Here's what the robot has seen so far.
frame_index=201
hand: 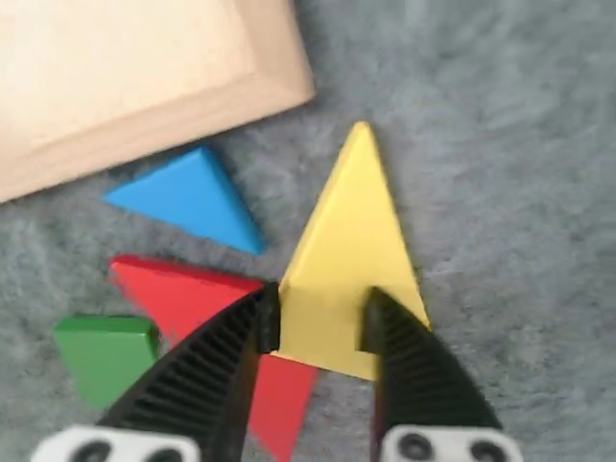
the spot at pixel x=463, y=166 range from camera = 108 mm.
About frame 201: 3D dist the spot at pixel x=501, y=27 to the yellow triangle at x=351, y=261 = 65 mm.
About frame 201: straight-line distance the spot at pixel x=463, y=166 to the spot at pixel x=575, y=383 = 82 mm.
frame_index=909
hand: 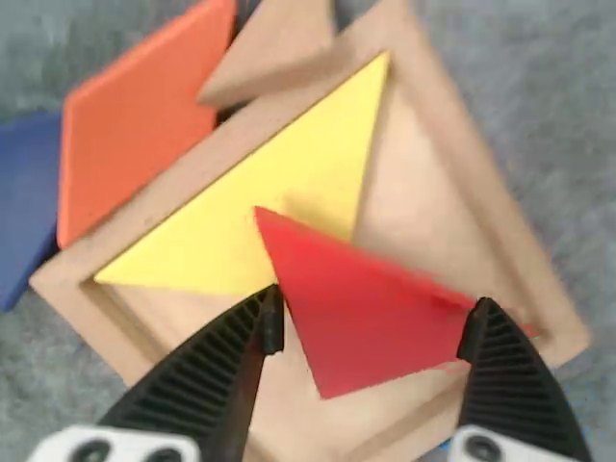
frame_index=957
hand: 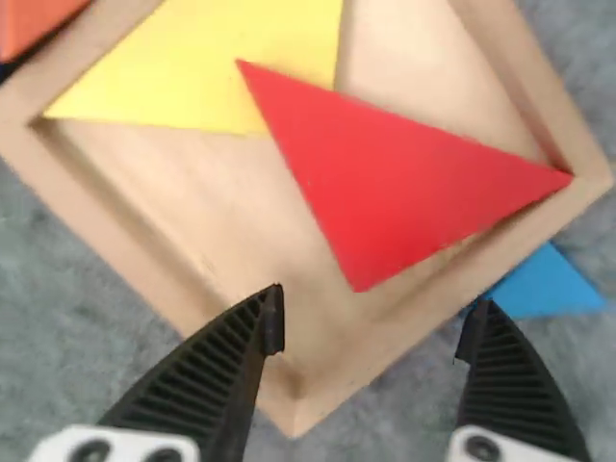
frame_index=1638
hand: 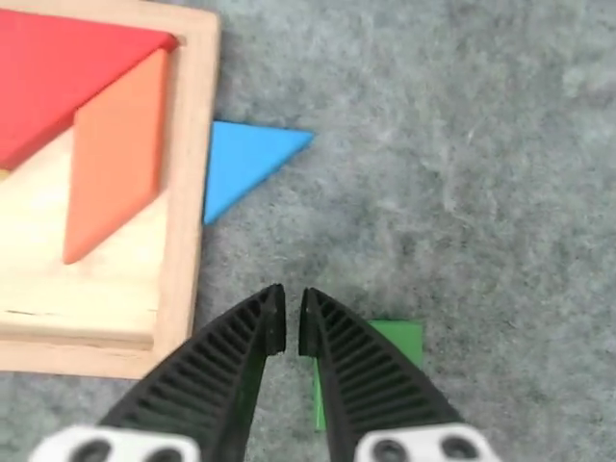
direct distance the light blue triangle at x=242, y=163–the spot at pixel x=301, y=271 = 42 mm.
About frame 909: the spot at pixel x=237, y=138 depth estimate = 124 mm.
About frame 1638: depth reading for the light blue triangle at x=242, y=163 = 147 mm.
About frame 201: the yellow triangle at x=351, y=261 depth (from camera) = 119 mm.
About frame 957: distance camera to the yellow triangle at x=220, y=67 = 116 mm.
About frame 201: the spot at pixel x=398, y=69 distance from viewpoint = 100 mm.
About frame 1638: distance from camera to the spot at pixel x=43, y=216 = 143 mm.
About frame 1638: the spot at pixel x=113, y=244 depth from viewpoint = 144 mm.
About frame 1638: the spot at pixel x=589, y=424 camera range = 162 mm.
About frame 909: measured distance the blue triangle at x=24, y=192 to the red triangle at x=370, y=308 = 102 mm.
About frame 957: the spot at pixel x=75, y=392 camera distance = 133 mm.
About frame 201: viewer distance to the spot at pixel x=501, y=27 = 93 mm.
